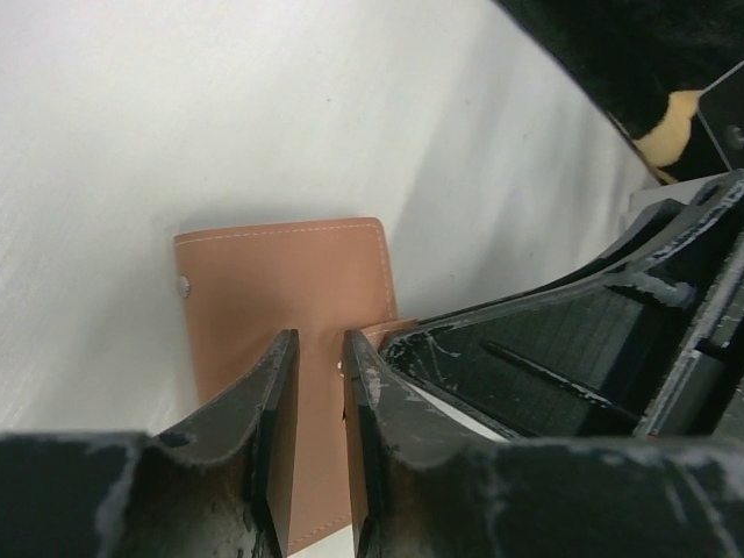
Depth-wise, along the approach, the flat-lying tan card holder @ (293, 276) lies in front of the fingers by 3 centimeters.
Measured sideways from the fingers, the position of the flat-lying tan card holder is 1 centimeter left.
